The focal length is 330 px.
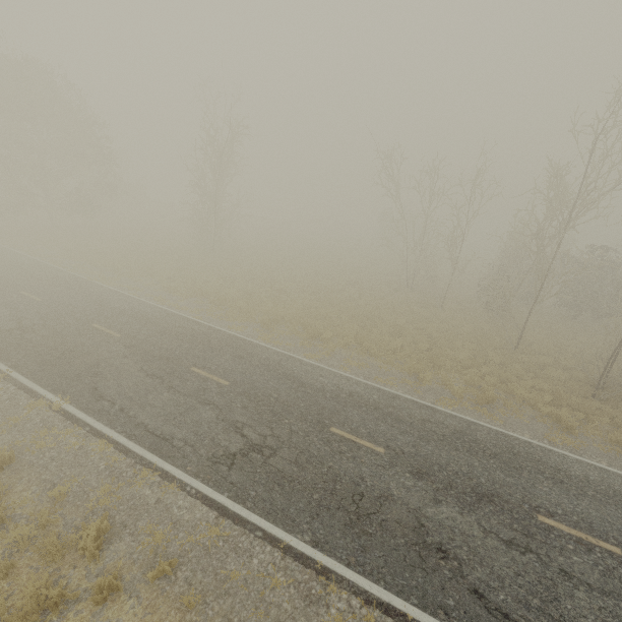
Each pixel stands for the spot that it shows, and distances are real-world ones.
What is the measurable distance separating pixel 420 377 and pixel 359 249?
31567 millimetres

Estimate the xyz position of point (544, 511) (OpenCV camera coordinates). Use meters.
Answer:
(6.16, 5.30, 8.47)

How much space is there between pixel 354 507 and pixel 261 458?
2.74m

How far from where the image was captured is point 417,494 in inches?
334

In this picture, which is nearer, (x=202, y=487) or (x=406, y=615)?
(x=406, y=615)

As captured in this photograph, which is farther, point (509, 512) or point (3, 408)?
point (3, 408)

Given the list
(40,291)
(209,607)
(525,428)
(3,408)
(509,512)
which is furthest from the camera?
(40,291)

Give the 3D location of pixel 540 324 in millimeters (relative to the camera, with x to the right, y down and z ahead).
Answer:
(17196, 1043, 24141)

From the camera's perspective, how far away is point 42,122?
2888cm

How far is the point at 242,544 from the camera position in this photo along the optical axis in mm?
7037

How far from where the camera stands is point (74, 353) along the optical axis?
41.0ft

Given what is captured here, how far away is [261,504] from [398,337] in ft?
43.5

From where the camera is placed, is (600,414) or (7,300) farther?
(7,300)

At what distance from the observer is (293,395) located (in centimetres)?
1175

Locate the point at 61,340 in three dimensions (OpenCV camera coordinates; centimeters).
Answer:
(-999, 121, 1317)

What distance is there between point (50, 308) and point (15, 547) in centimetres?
1234

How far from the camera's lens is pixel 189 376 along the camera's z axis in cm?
1202

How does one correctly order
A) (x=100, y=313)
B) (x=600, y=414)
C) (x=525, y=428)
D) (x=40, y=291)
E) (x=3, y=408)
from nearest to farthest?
(x=3, y=408) < (x=525, y=428) < (x=600, y=414) < (x=100, y=313) < (x=40, y=291)

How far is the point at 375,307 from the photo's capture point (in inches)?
874

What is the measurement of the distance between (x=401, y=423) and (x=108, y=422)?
9.23m

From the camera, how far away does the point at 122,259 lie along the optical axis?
2409 cm

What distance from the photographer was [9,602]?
571cm
